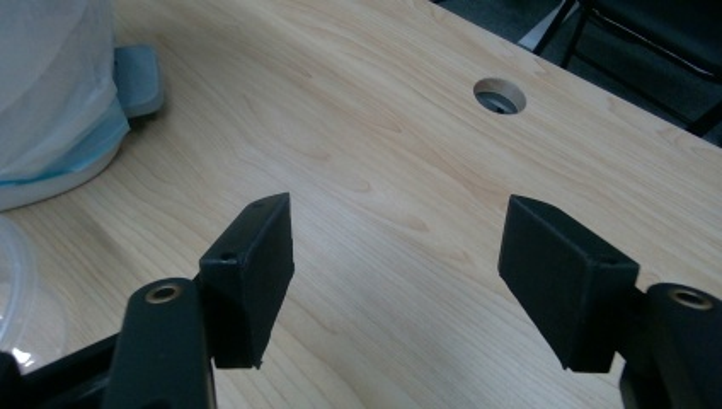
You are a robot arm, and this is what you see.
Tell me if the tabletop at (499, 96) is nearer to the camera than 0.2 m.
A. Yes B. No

B

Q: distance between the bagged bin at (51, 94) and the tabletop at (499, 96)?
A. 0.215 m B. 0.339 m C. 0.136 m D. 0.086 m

B

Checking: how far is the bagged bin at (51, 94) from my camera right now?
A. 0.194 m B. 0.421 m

A

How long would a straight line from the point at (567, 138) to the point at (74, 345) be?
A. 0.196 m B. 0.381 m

B

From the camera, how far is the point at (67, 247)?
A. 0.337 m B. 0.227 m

B

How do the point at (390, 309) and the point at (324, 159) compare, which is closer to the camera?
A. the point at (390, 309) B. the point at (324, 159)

A

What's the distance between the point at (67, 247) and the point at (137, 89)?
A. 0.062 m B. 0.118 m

B

